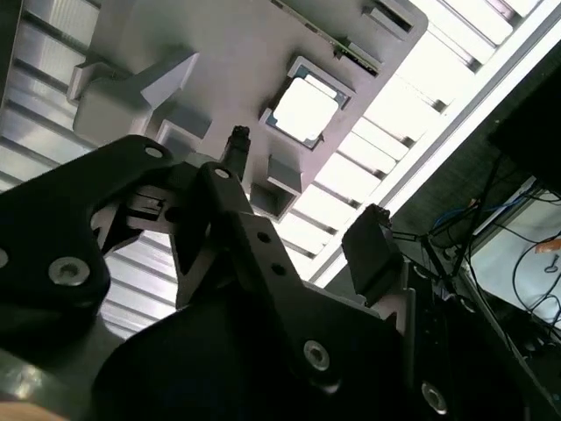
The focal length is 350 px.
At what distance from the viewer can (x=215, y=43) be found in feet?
0.890

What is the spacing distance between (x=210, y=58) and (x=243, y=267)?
24.3 centimetres

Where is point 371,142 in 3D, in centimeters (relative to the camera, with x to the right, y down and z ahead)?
(8.6, -6.2, 32.3)

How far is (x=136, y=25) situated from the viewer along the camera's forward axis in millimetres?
266

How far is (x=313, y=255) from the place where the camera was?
39.9 centimetres

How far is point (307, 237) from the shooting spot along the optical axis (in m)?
0.382

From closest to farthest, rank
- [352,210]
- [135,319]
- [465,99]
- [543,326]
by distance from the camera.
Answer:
[465,99] → [352,210] → [135,319] → [543,326]

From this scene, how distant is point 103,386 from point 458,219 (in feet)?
4.552

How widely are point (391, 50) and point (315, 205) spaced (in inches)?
6.24

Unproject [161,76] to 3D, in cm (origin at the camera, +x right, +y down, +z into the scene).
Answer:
(-6.9, -7.8, 20.4)

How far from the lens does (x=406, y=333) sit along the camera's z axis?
0.082m

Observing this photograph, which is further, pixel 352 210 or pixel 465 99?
pixel 352 210

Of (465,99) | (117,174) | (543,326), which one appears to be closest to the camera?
(117,174)

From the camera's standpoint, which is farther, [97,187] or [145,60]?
[145,60]

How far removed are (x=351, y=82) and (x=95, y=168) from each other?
242mm

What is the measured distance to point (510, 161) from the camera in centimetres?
121.9

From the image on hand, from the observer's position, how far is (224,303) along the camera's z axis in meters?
0.075

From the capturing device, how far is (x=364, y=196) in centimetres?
35.3

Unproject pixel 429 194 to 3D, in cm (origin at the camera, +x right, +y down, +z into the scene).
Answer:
(57.6, -5.6, 132.3)

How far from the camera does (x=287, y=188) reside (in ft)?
0.969

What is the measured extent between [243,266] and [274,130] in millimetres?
230

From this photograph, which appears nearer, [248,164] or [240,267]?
[240,267]

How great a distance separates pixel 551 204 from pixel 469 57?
45.94 inches
